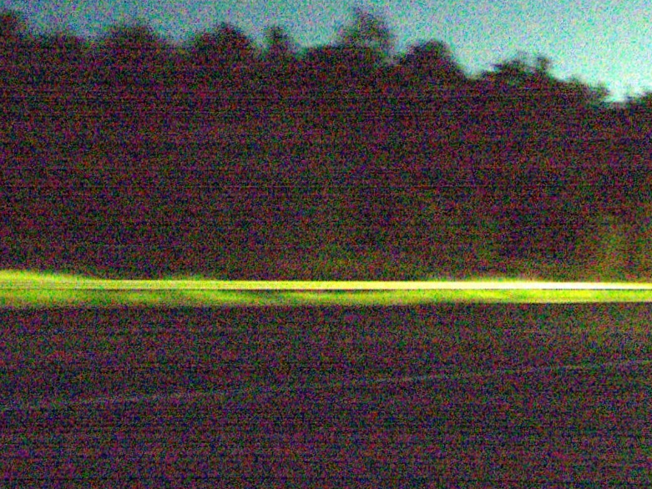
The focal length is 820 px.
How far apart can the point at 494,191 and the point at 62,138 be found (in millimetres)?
37262

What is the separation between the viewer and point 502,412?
335 inches

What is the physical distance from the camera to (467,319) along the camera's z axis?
1340 cm

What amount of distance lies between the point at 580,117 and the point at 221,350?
75.4m

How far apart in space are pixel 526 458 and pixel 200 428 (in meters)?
2.71

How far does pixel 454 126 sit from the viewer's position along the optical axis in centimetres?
6333

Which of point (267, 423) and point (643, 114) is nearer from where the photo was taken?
point (267, 423)

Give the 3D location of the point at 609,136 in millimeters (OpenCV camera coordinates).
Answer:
(24810, -9153, 76684)

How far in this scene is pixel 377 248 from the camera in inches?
2195

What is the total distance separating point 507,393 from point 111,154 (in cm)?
4335

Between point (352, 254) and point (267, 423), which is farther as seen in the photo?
point (352, 254)

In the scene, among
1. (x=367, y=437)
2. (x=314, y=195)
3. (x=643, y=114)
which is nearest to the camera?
(x=367, y=437)

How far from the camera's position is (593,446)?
7074 millimetres

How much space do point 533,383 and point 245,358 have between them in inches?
142

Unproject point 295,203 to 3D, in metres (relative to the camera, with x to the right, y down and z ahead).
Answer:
(-1.45, -1.80, 37.38)

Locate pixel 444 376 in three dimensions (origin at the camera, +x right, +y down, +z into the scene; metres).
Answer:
(1.53, 1.67, 11.01)

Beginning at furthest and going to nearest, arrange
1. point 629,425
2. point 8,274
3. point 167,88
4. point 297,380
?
point 167,88 → point 8,274 → point 297,380 → point 629,425

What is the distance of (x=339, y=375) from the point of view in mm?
10755

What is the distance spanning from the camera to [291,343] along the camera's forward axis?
1138cm

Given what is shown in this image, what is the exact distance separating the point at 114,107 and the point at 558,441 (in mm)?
50906

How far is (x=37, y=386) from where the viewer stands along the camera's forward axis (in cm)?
886

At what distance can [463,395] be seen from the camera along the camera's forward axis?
934cm

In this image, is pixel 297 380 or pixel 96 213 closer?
pixel 297 380
